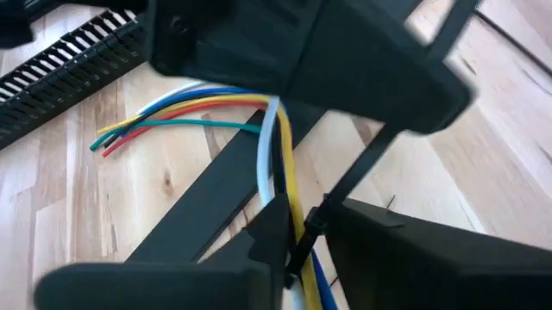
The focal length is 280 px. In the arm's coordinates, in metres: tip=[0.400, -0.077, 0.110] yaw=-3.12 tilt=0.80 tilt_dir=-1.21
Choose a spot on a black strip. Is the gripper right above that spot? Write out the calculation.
Black strip: pixel (205, 209)
Going straight down, the gripper lands at: (339, 234)
Offset right in the image ≈ -0.113 m
Offset up in the image ≈ 0.025 m
Image right, in the arm's axes = (cos(yaw), sin(yaw)) = (cos(-3.12), sin(-3.12)) = (-1.000, -0.022)
Image up, in the arm's axes = (-sin(yaw), cos(yaw)) = (0.022, -1.000)
Move = offset right × image right + offset up × image up = -0.113 × (-1.000, -0.022) + 0.025 × (0.022, -1.000) = (0.114, -0.023) m
Goal = tip + move = (0.400, -0.077) + (0.114, -0.023) = (0.514, -0.100) m
Distance to move = √(0.114² + (-0.023)²) = 0.116 m
Lined up (within 0.02 m)? 0.116 ≥ 0.02, so no
